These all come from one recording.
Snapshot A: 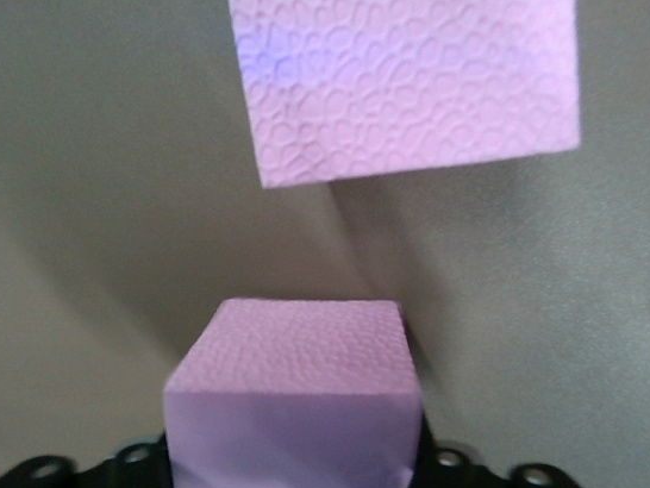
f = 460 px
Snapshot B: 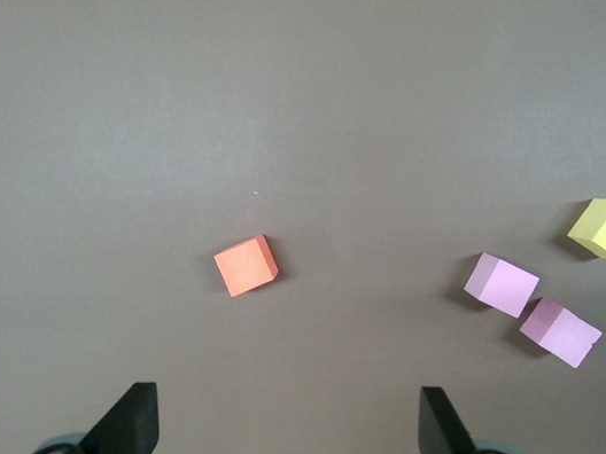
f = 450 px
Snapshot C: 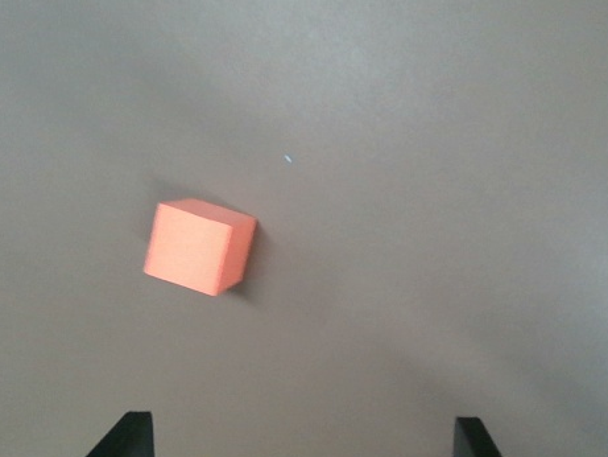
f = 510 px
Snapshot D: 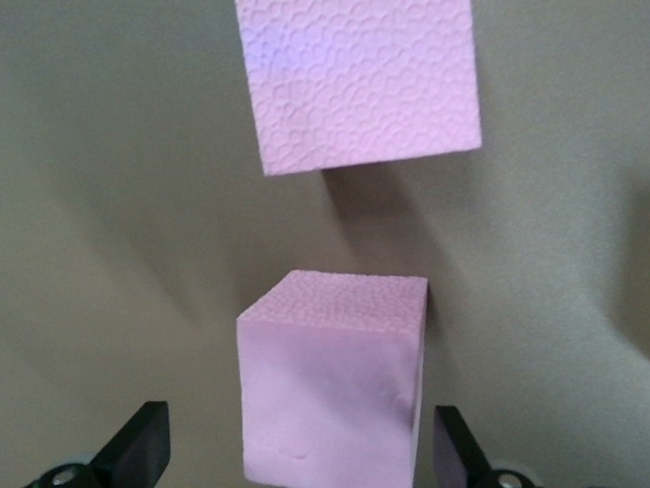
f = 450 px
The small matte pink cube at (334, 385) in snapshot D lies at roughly 14.0 cm from the camera.
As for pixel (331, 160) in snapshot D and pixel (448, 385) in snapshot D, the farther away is pixel (448, 385) in snapshot D.
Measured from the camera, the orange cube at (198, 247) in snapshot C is 41.1 cm away.
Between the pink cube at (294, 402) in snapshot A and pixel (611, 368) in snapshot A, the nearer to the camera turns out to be the pink cube at (294, 402) in snapshot A.
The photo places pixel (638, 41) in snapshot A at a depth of 12.8 cm.
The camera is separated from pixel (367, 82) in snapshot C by 42.1 cm.
